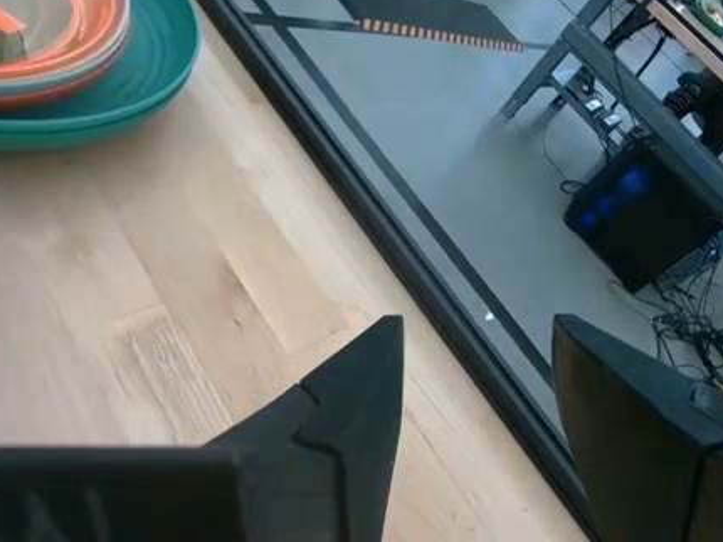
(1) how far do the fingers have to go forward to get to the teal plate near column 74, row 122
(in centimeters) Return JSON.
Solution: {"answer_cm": 19.1}
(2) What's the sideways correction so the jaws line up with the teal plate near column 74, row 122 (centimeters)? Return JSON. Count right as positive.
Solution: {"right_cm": -19.3}
